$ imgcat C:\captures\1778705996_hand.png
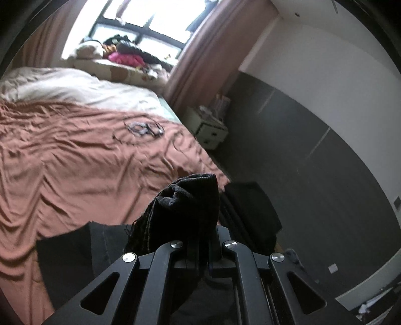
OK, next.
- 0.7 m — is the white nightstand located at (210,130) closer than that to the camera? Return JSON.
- {"result": false}
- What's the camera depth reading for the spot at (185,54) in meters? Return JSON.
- {"result_m": 1.130}
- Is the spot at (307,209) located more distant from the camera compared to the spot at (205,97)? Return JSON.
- {"result": false}
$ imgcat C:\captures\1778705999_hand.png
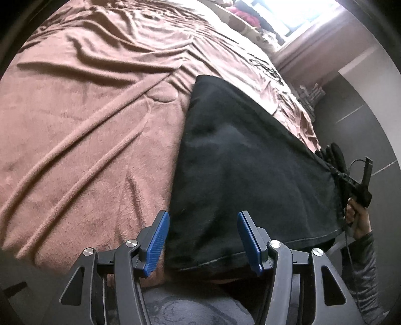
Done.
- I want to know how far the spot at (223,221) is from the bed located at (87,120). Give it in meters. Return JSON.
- {"result_m": 0.161}
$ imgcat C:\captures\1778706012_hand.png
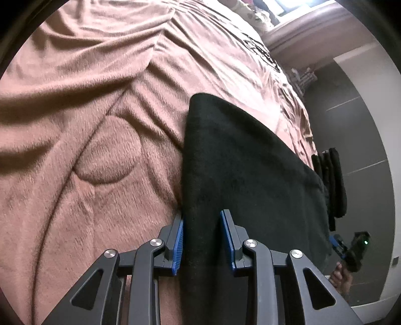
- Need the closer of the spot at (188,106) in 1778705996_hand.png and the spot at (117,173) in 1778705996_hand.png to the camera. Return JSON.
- {"result": "spot at (117,173) in 1778705996_hand.png"}
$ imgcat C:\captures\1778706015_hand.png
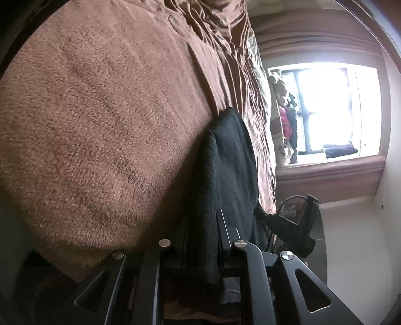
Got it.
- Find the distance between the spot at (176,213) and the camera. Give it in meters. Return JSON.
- {"result_m": 0.120}
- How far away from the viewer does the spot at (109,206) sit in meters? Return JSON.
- {"result_m": 0.069}
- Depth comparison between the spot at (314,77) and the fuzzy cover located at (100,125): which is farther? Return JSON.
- {"result": "spot at (314,77)"}
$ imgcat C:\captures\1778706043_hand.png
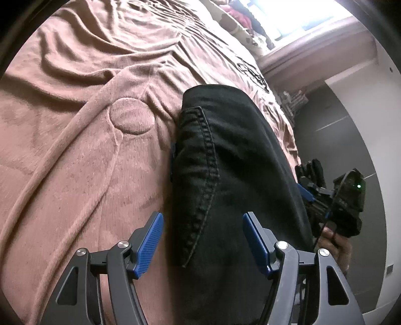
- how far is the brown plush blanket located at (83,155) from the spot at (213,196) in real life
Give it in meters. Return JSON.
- {"result_m": 0.118}
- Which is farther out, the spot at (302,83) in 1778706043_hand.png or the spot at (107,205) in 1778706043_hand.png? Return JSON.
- {"result": "spot at (302,83) in 1778706043_hand.png"}
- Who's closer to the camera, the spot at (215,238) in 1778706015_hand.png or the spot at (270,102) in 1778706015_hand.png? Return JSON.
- {"result": "spot at (215,238) in 1778706015_hand.png"}
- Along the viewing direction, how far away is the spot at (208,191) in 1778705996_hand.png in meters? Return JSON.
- {"result_m": 0.096}
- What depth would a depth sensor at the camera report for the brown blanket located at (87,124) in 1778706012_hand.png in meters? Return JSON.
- {"result_m": 0.078}
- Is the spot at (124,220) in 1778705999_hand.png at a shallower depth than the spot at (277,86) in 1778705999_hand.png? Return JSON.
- {"result": true}
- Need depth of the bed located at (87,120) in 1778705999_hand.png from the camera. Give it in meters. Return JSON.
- {"result_m": 0.114}
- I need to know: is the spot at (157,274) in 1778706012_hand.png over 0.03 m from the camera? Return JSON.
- {"result": true}
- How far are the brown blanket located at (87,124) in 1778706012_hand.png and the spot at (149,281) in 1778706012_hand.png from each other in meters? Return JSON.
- {"result_m": 0.098}
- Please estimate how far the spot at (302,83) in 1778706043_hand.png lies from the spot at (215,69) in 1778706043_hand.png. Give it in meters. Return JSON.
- {"result_m": 1.680}
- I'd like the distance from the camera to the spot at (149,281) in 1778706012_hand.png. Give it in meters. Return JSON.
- {"result_m": 0.049}
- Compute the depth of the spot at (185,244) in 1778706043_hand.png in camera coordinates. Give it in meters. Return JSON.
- {"result_m": 0.104}
